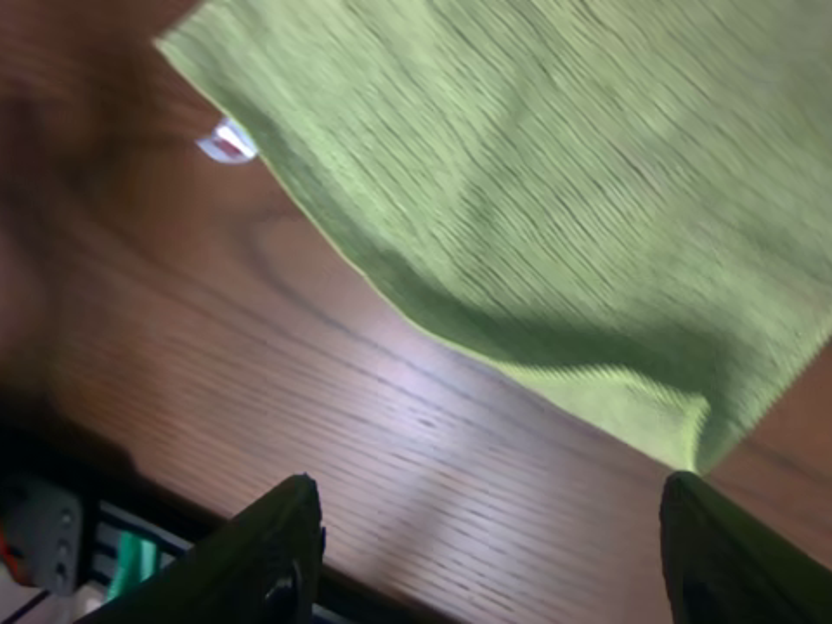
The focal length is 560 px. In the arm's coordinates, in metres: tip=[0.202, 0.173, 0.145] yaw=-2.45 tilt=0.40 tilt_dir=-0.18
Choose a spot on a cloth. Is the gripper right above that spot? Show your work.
Cloth: at (621, 181)
Spot straight below the gripper: (581, 348)
Error right in the picture ≈ 0.015 m
Error up in the picture ≈ 0.071 m
Picture right, in the arm's axes = (cos(yaw), sin(yaw)) = (cos(-2.45), sin(-2.45)) = (-0.770, -0.638)
Picture up, in the arm's axes = (-sin(yaw), cos(yaw)) = (0.638, -0.770)
Move = error right · picture right + error up · picture up = 0.015 · (-0.770, -0.638) + 0.071 · (0.638, -0.770) = (0.034, -0.064) m
Target = tip + move = (0.202, 0.173) + (0.034, -0.064) = (0.236, 0.109) m
Length of the move = √(0.034² + (-0.064)²) = 0.072 m
Lined up (within 0.02 m)? 0.072 ≥ 0.02, so no
